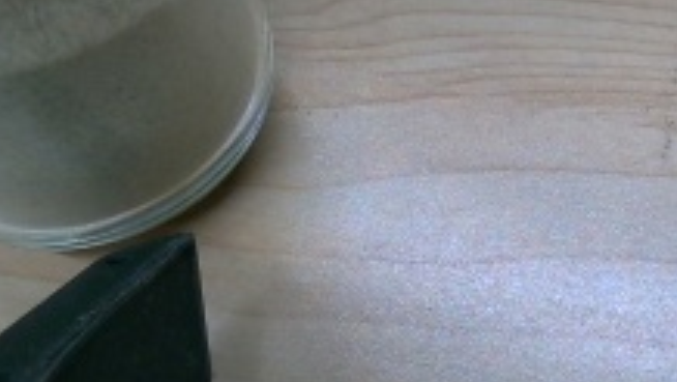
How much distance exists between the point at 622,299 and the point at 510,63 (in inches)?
1.05

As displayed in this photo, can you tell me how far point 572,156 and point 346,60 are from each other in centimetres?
2.5

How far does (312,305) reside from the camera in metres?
0.057

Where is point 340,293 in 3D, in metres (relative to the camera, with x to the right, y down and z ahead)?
(0.000, 0.009, 0.057)

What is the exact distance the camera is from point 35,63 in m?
0.043

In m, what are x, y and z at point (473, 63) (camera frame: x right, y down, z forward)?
(0.014, -0.013, 0.068)

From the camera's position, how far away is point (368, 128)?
0.065 meters

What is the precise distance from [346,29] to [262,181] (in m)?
0.020

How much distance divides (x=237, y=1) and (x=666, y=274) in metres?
0.041

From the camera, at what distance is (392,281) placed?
57 mm

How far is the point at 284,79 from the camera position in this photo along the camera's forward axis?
0.228 feet

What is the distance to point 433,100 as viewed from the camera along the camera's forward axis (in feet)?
0.216

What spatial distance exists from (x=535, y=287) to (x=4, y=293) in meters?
0.045

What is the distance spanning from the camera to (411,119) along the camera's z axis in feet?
0.214

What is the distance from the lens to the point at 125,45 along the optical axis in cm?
4.5

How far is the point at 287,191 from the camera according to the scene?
63 mm

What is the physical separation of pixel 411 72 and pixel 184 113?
25 mm

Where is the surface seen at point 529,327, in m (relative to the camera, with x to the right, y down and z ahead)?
(0.016, 0.011, 0.053)
